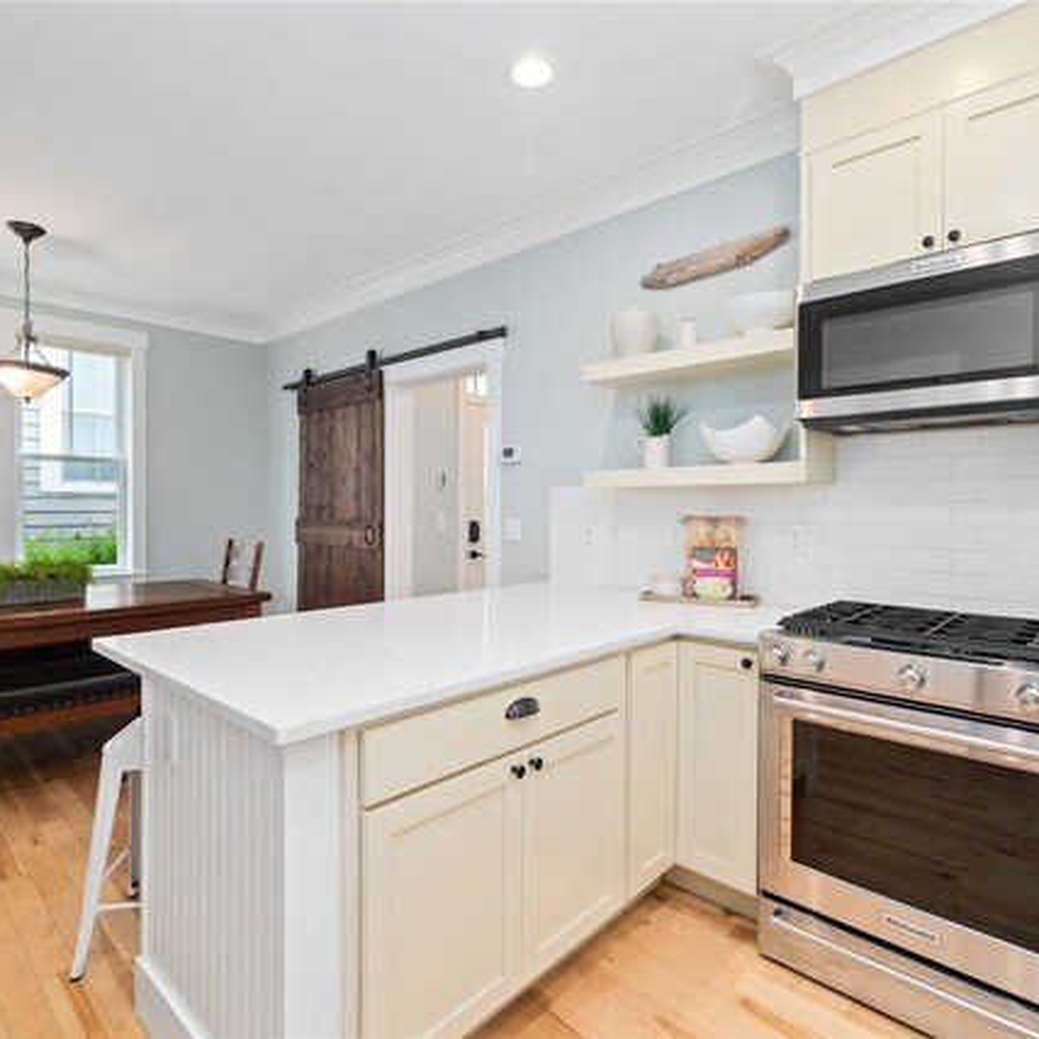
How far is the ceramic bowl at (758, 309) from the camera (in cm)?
228.9
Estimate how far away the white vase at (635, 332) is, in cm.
272.9
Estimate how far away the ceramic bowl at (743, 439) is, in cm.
235.8
